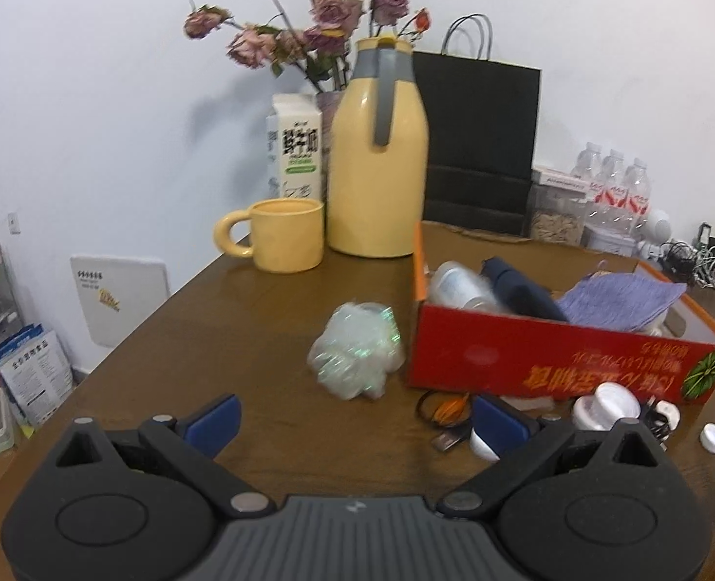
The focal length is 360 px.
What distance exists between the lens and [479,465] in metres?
0.20

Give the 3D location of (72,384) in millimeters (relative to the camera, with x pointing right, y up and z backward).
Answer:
(-1151, -362, -1097)

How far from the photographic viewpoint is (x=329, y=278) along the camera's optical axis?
444mm

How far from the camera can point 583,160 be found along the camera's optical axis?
0.61 meters

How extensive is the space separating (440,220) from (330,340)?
439mm

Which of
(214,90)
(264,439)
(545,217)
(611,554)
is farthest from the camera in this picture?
(214,90)

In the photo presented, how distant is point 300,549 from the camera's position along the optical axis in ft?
0.15

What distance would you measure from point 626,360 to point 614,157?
59.4 centimetres

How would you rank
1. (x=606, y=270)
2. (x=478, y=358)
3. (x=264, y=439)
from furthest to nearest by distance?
(x=606, y=270), (x=478, y=358), (x=264, y=439)

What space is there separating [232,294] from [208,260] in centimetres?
51.7

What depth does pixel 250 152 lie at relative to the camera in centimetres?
72.7

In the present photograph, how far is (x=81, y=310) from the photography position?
1.00m

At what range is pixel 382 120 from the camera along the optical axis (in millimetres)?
404

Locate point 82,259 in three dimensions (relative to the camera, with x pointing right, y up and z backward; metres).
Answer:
(-0.865, 0.109, -0.905)

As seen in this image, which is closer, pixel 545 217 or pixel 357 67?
pixel 357 67

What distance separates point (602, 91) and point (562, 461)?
80.9 centimetres

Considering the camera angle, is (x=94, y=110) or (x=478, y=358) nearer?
(x=478, y=358)

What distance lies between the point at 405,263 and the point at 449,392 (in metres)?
0.26

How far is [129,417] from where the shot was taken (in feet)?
0.70

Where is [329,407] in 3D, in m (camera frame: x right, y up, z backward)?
(-0.020, -0.082, -0.244)

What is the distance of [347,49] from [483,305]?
0.45 meters

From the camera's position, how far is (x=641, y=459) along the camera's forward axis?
0.07 metres

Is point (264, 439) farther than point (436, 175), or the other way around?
point (436, 175)
